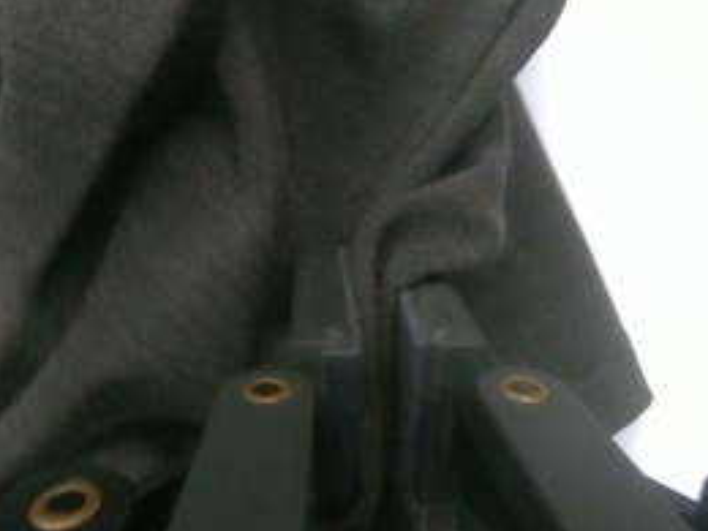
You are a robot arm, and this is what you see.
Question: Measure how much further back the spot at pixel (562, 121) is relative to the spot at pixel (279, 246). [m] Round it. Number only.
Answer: 0.06

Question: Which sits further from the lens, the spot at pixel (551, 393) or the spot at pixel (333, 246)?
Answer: spot at pixel (333, 246)

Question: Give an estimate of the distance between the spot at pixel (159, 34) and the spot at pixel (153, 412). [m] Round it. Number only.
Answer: 0.07

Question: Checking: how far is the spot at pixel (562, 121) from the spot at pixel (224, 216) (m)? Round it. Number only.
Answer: 0.11

